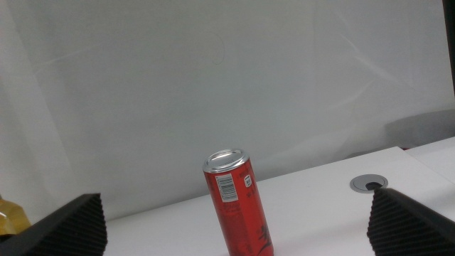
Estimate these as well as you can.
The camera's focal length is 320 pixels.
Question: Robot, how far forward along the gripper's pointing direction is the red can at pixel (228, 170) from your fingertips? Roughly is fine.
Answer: 20 cm ahead.

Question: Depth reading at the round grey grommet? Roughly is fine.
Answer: Roughly 50 cm from the viewpoint.

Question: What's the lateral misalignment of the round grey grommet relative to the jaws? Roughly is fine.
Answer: 21 cm right, approximately.

